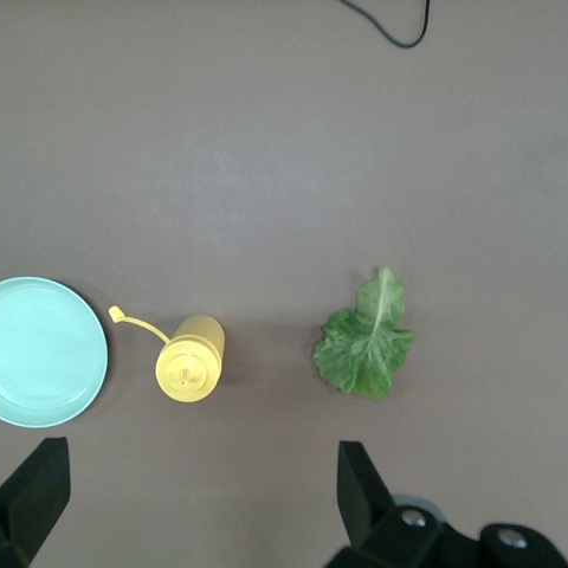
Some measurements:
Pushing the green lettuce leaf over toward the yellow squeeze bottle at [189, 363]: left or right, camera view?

Left.

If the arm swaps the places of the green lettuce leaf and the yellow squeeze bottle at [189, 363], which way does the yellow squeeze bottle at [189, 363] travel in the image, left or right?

Right.

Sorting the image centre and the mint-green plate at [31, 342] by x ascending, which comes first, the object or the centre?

The object.

